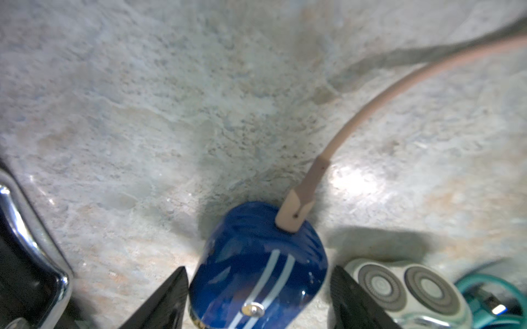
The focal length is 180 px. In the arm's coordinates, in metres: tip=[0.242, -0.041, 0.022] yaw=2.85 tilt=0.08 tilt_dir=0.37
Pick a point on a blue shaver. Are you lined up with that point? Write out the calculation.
Blue shaver: pixel (250, 250)
Where the gripper would land: (260, 271)
Gap right in the image: about -0.003 m
Gap up in the image: about 0.026 m
Image right, in the arm's axes = (cos(yaw), sin(yaw)) = (cos(2.85), sin(2.85)) = (-0.958, 0.287)
Image up, in the arm's axes = (-sin(yaw), cos(yaw)) = (-0.287, -0.958)
Move = gap right * image right + gap up * image up = -0.003 * (-0.958, 0.287) + 0.026 * (-0.287, -0.958) = (-0.005, -0.026) m
Target = tip + move = (0.242, -0.041) + (-0.005, -0.026) = (0.237, -0.067) m
Distance to move = sqrt((-0.005)^2 + (-0.026)^2) = 0.026 m
Lined up (within 0.02 m)? 0.026 >= 0.02, so no
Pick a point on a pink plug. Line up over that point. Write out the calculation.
Pink plug: pixel (296, 210)
Where the gripper would land: (260, 271)
Gap right in the image: about 0.017 m
Gap up in the image: about 0.033 m
Image right, in the arm's axes = (cos(yaw), sin(yaw)) = (cos(2.85), sin(2.85)) = (-0.958, 0.287)
Image up, in the arm's axes = (-sin(yaw), cos(yaw)) = (-0.287, -0.958)
Move = gap right * image right + gap up * image up = 0.017 * (-0.958, 0.287) + 0.033 * (-0.287, -0.958) = (-0.026, -0.027) m
Target = tip + move = (0.242, -0.041) + (-0.026, -0.027) = (0.216, -0.068) m
Distance to move = sqrt((-0.026)^2 + (-0.027)^2) = 0.037 m
Lined up before moving (within 0.02 m)? 0.037 >= 0.02, so no
